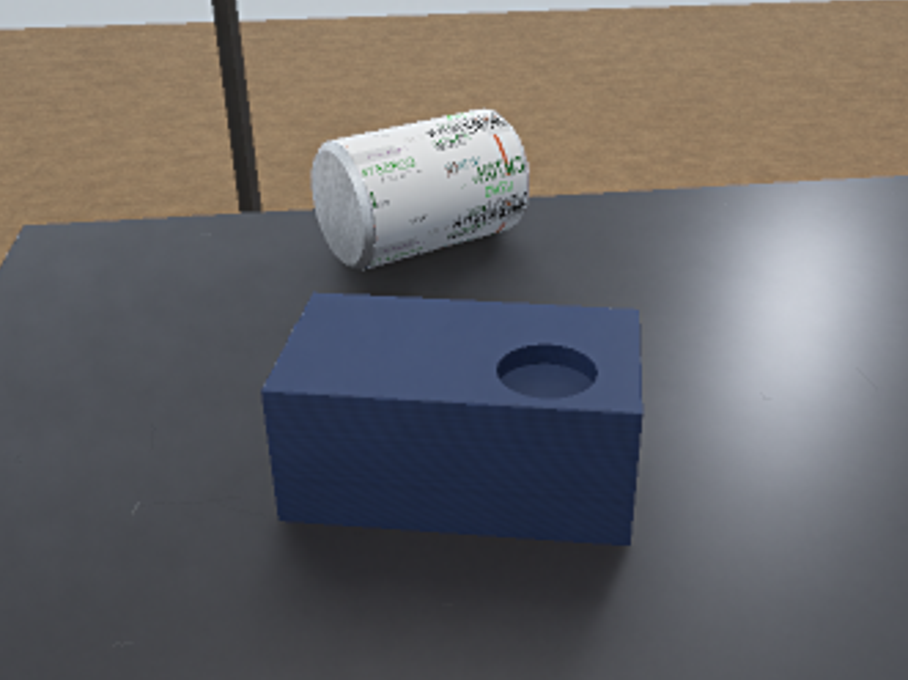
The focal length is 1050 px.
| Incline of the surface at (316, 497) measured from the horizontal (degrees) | 90 |
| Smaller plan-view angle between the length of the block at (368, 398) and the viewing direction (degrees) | 82 |
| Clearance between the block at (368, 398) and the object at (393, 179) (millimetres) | 119 |
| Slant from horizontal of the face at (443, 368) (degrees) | 0 |
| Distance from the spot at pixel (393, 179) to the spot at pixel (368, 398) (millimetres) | 215 |
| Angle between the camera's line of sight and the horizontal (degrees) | 31 |
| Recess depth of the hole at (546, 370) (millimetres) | 9 |
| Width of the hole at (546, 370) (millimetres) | 38 |
